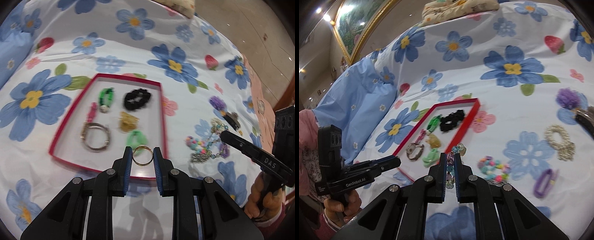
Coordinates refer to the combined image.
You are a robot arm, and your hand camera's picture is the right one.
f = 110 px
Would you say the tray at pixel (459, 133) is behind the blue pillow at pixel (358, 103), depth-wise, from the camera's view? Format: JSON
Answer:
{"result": false}
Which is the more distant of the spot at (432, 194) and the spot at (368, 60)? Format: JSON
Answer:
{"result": "spot at (368, 60)"}
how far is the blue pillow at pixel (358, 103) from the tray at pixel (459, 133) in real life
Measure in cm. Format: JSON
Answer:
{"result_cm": 86.6}
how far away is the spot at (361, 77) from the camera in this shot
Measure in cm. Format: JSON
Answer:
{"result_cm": 67.9}
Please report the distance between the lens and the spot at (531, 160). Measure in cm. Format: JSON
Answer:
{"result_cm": 16.2}
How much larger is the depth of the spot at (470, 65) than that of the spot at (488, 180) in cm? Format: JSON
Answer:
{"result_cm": 30.1}
